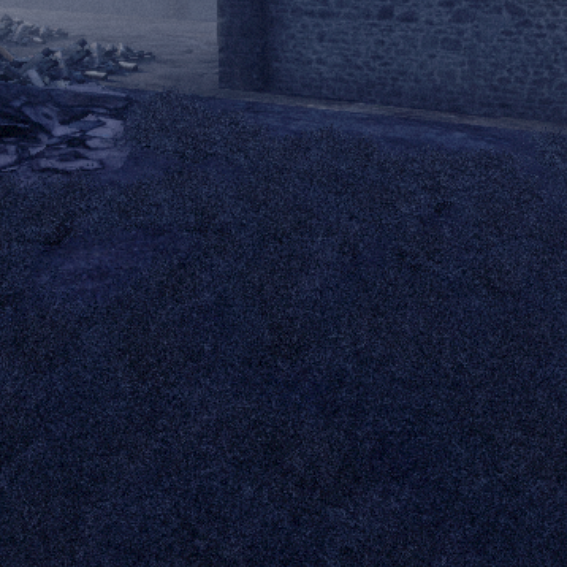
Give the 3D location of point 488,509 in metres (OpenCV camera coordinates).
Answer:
(1.15, 1.22, 3.03)

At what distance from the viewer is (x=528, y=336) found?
4205 millimetres

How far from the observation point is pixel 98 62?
49.0 ft

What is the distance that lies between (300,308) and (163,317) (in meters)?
1.07

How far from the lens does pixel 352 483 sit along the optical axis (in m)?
3.32

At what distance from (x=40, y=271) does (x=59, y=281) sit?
1.61 feet

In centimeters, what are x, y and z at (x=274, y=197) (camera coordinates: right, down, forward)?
(-10, -106, 600)

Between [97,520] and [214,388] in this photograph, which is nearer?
[97,520]

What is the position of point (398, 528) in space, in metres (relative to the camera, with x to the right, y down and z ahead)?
(0.63, 1.30, 2.99)

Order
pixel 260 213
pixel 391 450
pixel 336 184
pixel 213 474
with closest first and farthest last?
1. pixel 213 474
2. pixel 391 450
3. pixel 260 213
4. pixel 336 184

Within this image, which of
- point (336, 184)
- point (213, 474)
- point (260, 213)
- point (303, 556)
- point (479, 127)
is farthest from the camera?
point (479, 127)

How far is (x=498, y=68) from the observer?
425 inches

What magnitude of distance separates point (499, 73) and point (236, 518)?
11212 millimetres

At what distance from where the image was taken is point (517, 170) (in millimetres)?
7752

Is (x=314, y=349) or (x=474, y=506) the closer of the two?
(x=474, y=506)

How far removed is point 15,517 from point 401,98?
1156 centimetres

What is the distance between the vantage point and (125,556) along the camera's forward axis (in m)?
2.66

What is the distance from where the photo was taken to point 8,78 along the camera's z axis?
37.0 ft

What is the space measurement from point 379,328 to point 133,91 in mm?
11147

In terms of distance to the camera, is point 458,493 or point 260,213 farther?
point 260,213

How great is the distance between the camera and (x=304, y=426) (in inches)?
133

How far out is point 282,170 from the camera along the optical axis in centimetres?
702

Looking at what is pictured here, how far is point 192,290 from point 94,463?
205 centimetres
